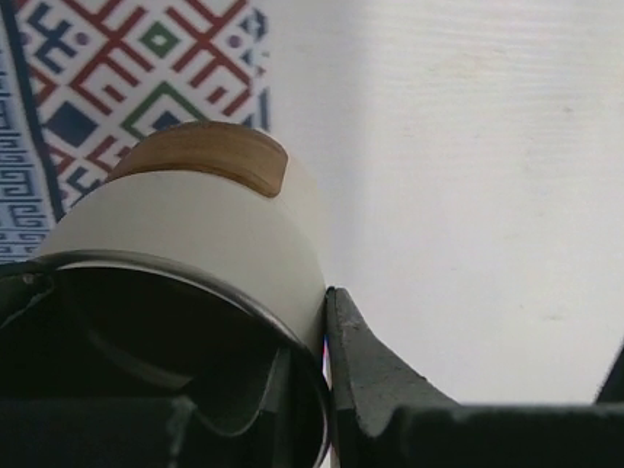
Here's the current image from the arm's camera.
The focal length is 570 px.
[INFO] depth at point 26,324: 13 centimetres
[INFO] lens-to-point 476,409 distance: 3 centimetres
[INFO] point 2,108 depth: 20 centimetres
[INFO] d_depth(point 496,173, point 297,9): 4 centimetres
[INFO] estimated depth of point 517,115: 22 centimetres
